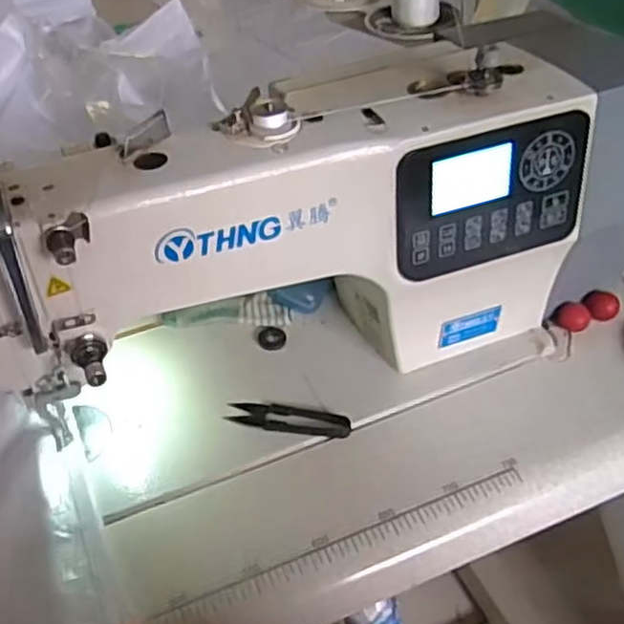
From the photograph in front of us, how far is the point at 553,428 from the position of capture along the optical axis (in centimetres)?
58.9

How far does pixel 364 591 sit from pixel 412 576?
0.04 m

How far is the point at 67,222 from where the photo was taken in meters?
0.41

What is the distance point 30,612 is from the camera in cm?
46.8

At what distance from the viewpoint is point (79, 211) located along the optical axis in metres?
0.41

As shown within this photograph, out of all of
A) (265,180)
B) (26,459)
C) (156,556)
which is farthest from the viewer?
(26,459)

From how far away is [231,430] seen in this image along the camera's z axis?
0.58 m

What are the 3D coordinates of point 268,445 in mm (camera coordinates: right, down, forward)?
(-34, 102, 568)

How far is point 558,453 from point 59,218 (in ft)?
1.32

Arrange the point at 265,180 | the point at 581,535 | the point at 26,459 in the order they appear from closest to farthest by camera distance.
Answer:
the point at 265,180, the point at 26,459, the point at 581,535

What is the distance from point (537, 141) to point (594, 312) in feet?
0.71

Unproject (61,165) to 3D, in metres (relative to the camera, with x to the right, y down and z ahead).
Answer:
(-0.160, -0.093, 0.448)

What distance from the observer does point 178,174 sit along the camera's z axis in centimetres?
44.3

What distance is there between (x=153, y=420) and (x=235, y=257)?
0.18 meters

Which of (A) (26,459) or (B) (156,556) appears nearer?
(B) (156,556)

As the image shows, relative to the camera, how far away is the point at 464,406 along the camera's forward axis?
599mm

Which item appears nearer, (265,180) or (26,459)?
(265,180)

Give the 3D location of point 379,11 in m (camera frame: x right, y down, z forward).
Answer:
(0.091, -0.406, 0.966)

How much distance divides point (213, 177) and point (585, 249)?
0.38m

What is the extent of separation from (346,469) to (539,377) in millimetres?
189

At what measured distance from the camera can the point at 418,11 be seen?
909 mm

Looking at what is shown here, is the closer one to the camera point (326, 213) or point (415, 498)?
point (326, 213)

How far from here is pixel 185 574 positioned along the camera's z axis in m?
0.50
